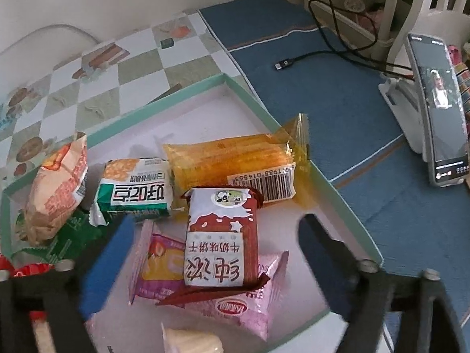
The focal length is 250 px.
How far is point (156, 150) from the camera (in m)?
0.243
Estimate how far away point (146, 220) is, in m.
0.179
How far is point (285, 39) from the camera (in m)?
0.332
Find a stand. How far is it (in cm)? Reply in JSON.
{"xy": [408, 117], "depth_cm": 22.3}
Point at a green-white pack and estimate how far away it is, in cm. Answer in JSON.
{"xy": [133, 191], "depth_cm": 18.3}
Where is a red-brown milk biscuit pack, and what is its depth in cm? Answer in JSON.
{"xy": [221, 238], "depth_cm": 13.0}
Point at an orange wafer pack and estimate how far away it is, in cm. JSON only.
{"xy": [234, 162], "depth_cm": 17.1}
